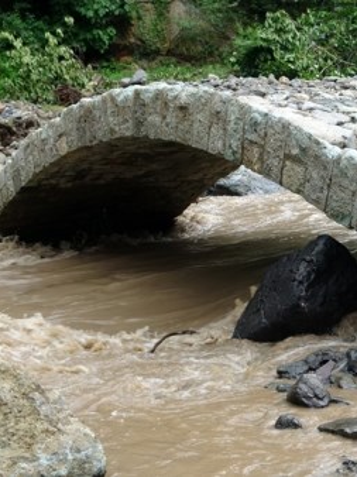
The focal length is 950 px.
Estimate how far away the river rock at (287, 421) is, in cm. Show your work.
Opposite edges: (273, 425), (302, 424)
Physical size ≈ 11.7 cm
Size in pixels = √((302 − 273)² + (425 − 424)²) = 29 px
Distance = focal length × physical size / size in pixels = 950 × 11.7 / 29 = 383.3 cm
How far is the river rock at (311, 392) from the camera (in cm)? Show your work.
Opposite edges: (286, 395), (330, 395)
Physical size ≈ 19.2 cm
Size in pixels = 330 − 286 = 44 px
Distance = focal length × physical size / size in pixels = 950 × 19.2 / 44 = 414.5 cm
